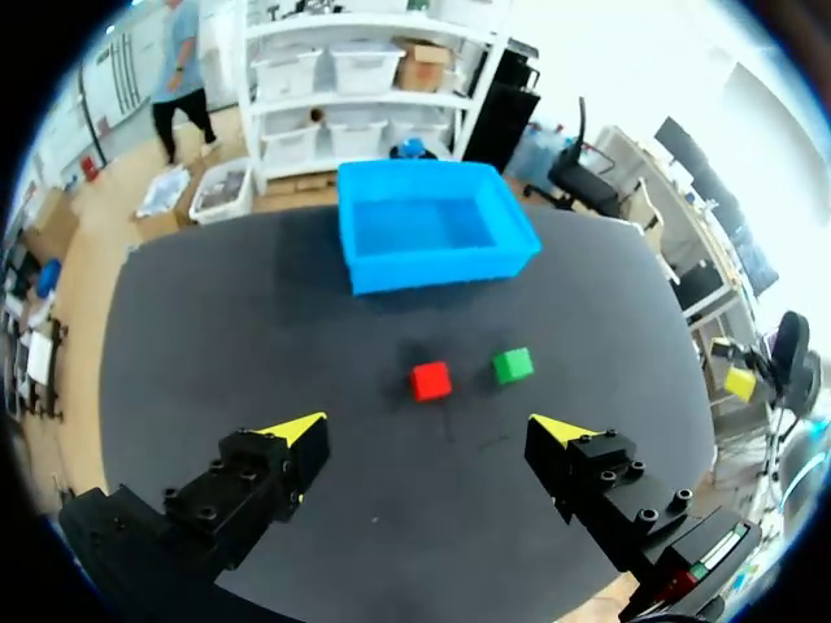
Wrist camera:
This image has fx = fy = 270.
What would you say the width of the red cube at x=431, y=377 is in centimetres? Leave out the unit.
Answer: 3.6
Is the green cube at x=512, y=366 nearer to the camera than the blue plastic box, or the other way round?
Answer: green cube
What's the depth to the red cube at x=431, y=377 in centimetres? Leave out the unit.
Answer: 25.7
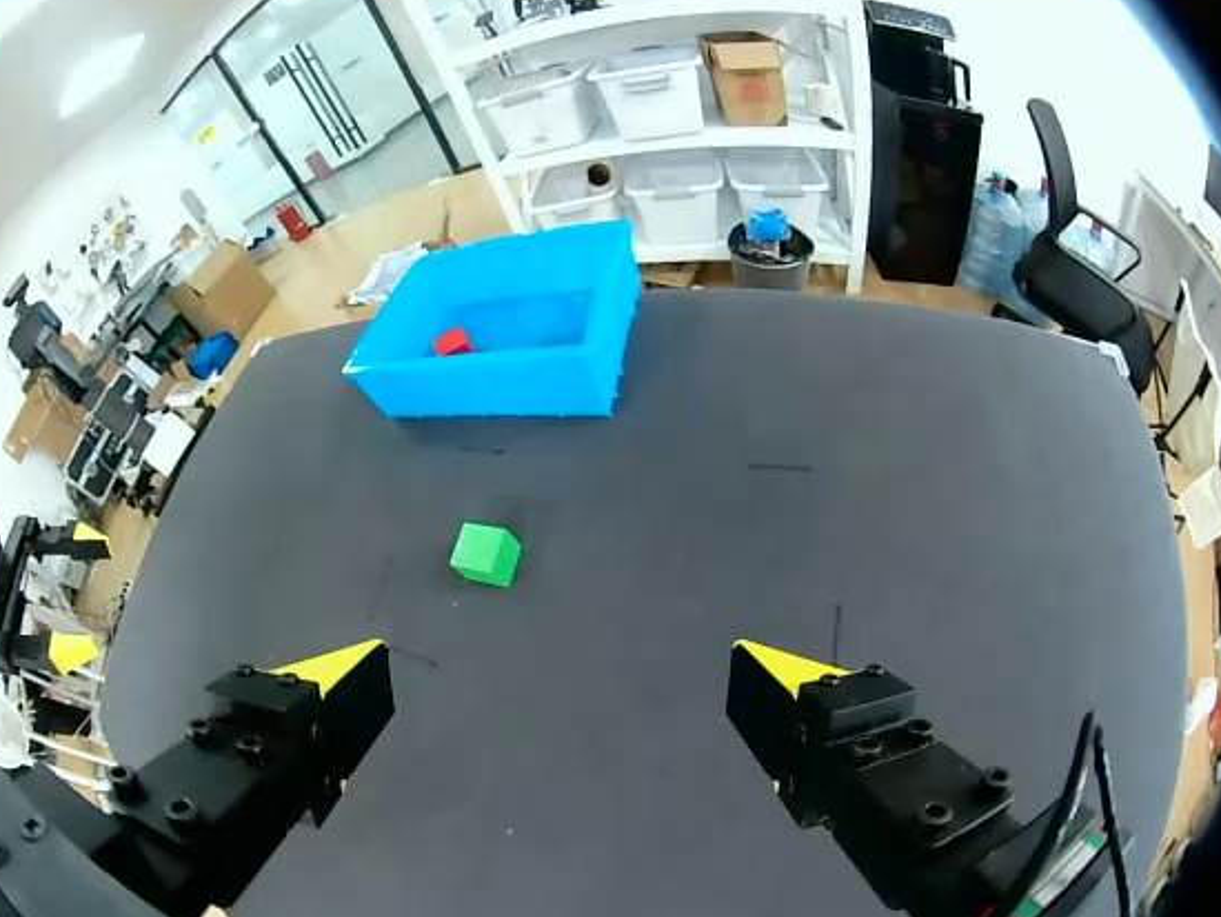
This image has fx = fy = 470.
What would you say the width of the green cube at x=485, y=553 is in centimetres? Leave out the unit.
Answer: 4.0
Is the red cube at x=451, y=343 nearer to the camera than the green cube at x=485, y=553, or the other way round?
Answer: green cube
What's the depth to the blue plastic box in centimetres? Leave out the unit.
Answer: 42.9
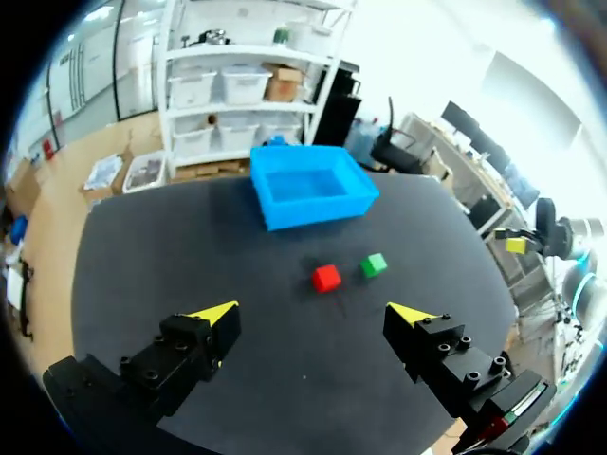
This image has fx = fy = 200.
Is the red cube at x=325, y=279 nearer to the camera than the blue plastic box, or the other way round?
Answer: red cube
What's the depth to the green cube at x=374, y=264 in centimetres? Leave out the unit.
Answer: 33.0
